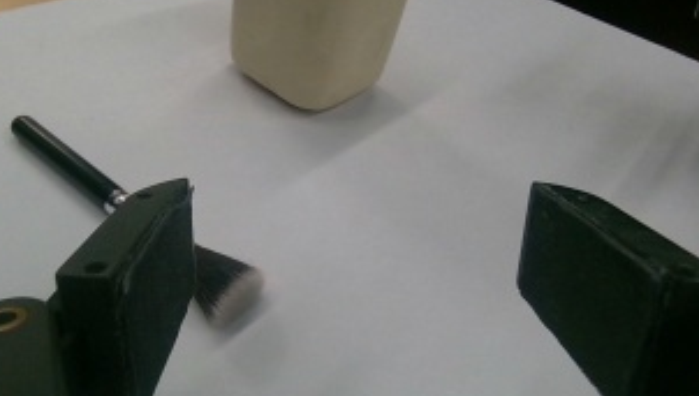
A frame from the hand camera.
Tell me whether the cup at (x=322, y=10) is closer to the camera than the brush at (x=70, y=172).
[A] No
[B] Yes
A
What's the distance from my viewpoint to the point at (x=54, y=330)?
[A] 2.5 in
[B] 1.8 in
A
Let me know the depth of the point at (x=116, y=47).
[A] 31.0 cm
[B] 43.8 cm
A
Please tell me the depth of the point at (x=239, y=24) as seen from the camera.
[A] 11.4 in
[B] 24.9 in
A
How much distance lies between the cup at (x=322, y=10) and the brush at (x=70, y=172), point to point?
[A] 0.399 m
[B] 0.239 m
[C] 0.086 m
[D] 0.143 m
D
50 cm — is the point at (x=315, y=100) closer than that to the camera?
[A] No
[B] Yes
B
